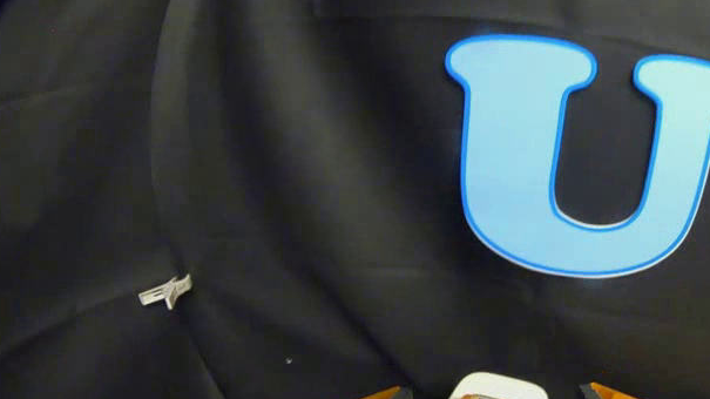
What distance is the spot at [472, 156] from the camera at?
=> 41.7 centimetres
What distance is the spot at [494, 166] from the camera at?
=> 40.6 centimetres
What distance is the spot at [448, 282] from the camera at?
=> 48.1 centimetres
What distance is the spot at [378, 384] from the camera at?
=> 61.7 centimetres
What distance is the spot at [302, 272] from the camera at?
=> 60.1 centimetres
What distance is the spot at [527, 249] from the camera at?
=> 40.9 centimetres
